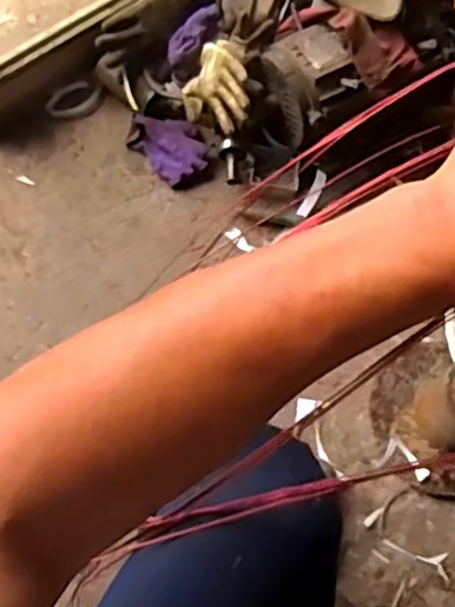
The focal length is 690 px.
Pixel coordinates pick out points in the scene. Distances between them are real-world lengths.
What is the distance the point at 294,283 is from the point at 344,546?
0.688 meters

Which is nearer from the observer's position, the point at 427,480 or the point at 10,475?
the point at 10,475

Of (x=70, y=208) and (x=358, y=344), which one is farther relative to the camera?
(x=70, y=208)

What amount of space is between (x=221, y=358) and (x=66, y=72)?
0.929m

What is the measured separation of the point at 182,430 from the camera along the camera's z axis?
286 mm

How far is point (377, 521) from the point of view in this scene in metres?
0.914

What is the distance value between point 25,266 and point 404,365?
0.571 meters

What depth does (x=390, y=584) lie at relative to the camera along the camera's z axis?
88.9 centimetres

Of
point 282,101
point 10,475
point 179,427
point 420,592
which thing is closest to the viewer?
point 10,475

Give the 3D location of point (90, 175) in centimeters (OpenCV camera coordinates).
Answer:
(-21.9, -20.5, 106.1)

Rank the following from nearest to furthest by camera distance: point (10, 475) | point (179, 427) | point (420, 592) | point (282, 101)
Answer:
point (10, 475), point (179, 427), point (420, 592), point (282, 101)

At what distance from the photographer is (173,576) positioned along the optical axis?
0.439 m

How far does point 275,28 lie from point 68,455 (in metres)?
0.857

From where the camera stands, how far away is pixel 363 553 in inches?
35.33

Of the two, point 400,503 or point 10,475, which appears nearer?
point 10,475

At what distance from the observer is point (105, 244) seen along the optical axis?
1058 millimetres

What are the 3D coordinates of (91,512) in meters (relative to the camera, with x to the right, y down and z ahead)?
(-0.056, 0.084, 0.281)

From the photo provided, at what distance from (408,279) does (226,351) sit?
83 mm

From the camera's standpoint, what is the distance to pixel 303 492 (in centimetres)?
42.2

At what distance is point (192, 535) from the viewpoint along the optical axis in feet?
1.446

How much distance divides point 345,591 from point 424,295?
26.52 inches

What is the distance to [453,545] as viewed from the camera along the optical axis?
91.1cm

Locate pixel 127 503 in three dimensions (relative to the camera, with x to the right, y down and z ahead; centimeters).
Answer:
(-4.3, 8.3, 29.4)
